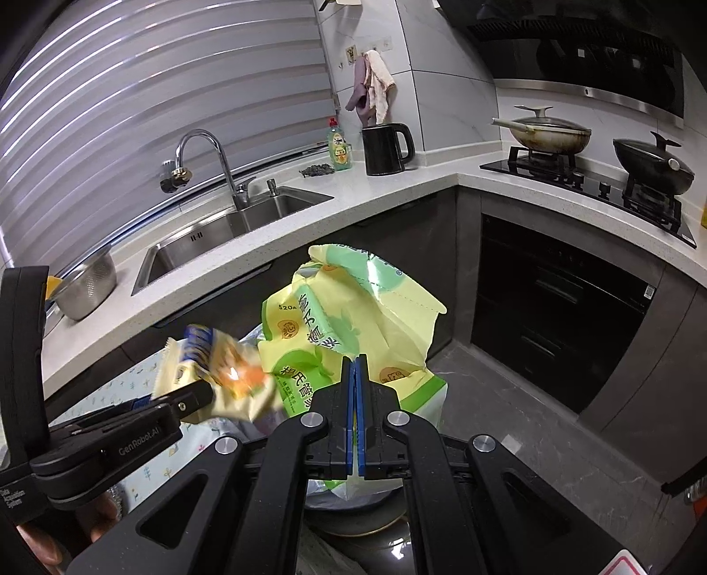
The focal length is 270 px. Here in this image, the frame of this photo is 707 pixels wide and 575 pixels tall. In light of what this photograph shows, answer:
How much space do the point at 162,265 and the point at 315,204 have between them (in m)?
0.569

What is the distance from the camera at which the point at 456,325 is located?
1.137m

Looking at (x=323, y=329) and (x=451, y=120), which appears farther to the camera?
(x=451, y=120)

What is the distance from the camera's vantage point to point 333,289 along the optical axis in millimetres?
156

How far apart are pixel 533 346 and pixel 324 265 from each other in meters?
0.937

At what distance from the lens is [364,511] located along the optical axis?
1.285 feet

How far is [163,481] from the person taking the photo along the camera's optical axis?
208 mm

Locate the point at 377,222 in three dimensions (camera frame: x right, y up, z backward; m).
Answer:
(0.056, 0.189, -0.672)

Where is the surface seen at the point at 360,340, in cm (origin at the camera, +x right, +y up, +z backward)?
(0.3, -2.2, -14.1)

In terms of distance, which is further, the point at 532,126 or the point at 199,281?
the point at 532,126

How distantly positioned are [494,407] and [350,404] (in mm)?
1068

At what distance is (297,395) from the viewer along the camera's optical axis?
0.175m

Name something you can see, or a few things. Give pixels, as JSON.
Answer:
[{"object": "stove", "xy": [587, 176]}]

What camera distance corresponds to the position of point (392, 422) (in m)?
0.078

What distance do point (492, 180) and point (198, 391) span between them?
79.6 centimetres

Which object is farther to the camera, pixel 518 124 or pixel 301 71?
pixel 301 71

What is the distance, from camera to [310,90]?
932 mm

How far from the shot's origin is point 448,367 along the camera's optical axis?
1123 millimetres
